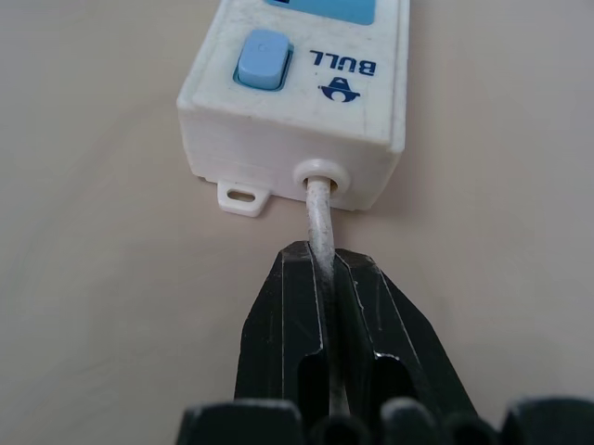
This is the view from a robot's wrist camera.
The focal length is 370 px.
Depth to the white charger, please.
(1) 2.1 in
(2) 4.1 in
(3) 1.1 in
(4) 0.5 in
2
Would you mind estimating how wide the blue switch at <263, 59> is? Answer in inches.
0.5 in
